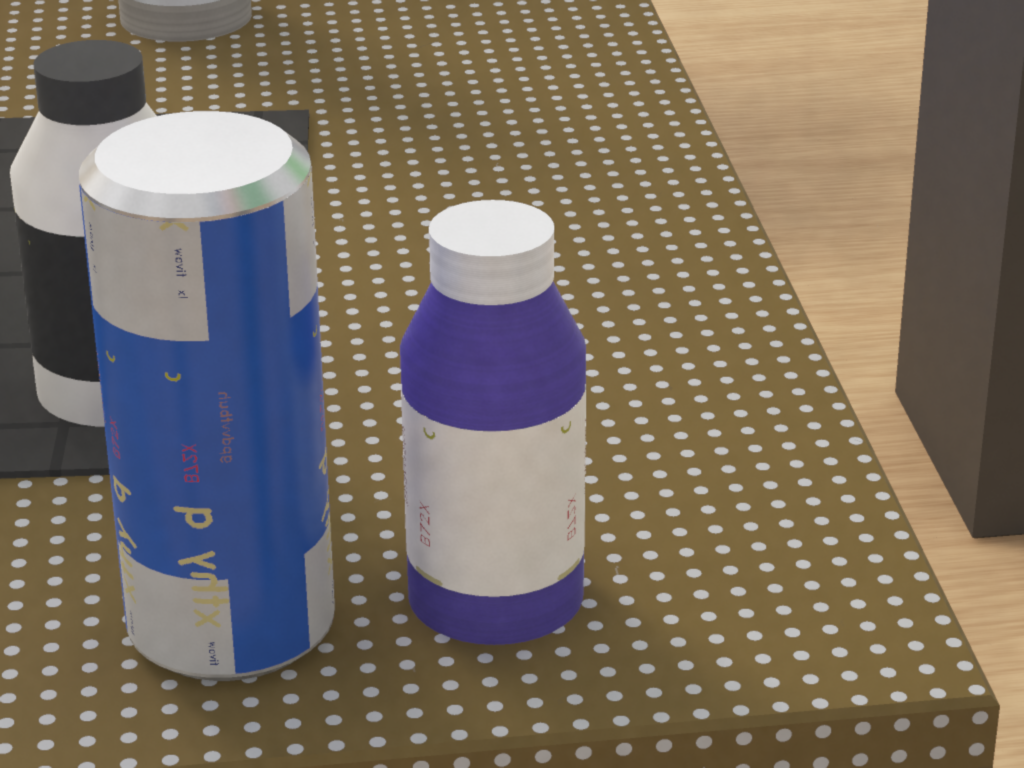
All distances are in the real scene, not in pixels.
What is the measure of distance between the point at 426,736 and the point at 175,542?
0.08 meters

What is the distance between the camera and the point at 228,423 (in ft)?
1.84

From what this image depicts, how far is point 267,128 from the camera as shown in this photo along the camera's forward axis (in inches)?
22.19

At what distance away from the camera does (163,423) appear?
1.838 ft

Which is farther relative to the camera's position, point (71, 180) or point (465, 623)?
point (71, 180)

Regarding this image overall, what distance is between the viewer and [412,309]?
30.24 inches

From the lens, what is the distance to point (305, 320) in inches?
22.19

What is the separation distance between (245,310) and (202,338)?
12 mm

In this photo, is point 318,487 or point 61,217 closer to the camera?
point 318,487

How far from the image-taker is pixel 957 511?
208.8 centimetres

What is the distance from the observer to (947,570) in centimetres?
201.1

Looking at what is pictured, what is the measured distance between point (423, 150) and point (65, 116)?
227 mm

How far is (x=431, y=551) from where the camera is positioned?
23.88 inches

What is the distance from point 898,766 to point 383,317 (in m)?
0.24

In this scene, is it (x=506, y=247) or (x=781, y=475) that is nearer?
(x=506, y=247)

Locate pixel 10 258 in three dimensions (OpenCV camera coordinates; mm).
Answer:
(-165, -41, 795)

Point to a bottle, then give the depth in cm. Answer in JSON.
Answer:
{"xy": [494, 432], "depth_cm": 58.2}

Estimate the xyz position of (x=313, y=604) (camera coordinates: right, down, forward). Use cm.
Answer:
(-4.9, 5.5, 60.0)
